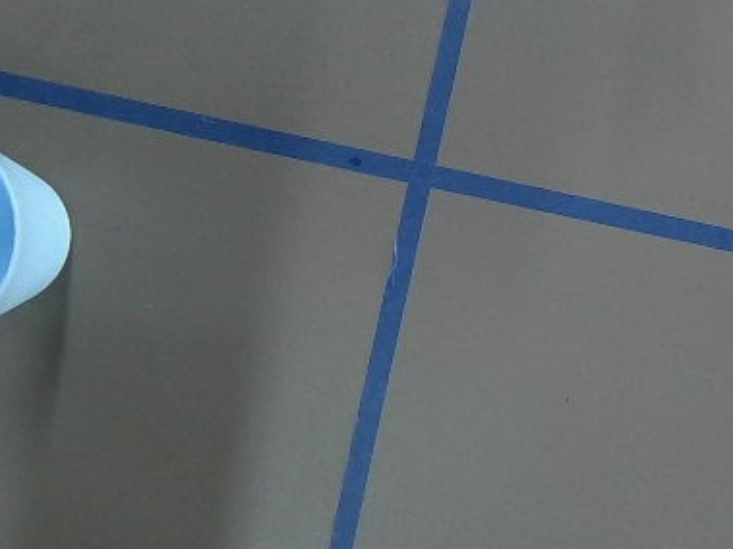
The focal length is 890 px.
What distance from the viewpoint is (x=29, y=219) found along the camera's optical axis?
1.052 feet

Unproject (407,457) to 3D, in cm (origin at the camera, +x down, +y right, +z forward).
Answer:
(7.9, 1.8, 39.5)

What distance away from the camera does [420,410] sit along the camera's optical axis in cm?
39.3

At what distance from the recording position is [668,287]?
390 mm

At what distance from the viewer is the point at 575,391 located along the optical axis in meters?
0.39

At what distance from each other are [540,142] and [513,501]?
0.16 metres

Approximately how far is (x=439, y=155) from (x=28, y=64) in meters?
0.18

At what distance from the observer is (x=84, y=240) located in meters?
0.39

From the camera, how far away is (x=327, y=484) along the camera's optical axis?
39.5 centimetres

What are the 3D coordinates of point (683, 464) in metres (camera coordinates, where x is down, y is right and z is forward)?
(0.085, 0.141, 0.394)

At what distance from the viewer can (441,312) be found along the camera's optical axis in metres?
0.39

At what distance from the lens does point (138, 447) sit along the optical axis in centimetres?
39.5

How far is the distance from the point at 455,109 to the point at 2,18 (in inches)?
7.68

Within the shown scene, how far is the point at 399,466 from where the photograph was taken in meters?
0.40

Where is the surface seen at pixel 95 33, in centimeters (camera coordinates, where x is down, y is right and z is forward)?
(-10.3, -11.5, 38.5)

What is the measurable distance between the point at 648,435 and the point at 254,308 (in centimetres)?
18.2

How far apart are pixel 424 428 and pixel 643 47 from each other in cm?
19.5

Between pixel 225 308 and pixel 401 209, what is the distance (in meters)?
0.09
